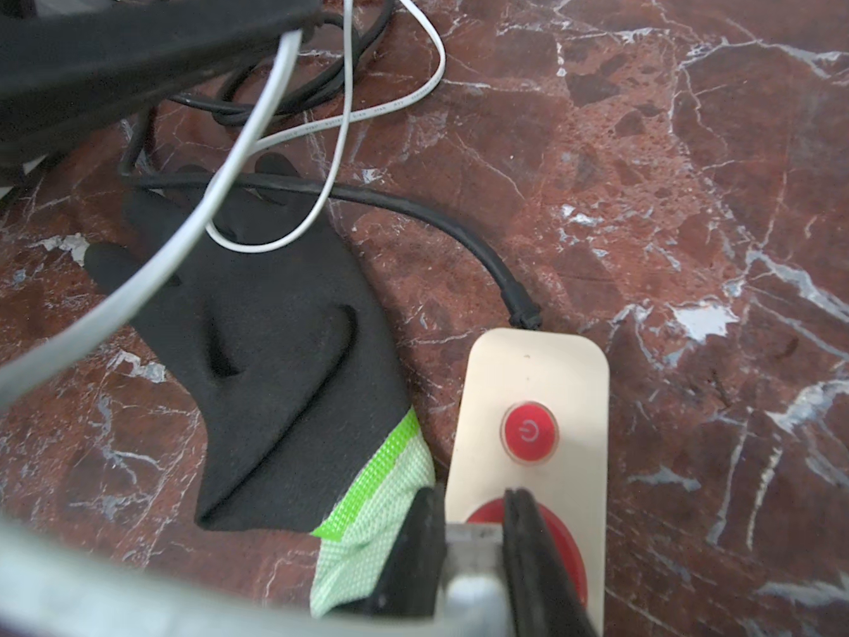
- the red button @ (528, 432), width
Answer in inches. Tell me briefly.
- The breadth of the red button @ (528, 432) is about 0.7in.
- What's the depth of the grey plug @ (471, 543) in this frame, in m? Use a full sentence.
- From the viewpoint of this photo, the grey plug @ (471, 543) is 0.077m away.
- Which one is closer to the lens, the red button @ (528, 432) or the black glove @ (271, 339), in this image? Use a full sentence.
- Comparing the red button @ (528, 432) and the black glove @ (271, 339), the smaller distance from the camera belongs to the red button.
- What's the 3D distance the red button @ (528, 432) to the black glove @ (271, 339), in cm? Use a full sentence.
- The distance from the red button @ (528, 432) to the black glove @ (271, 339) is 12.0cm.
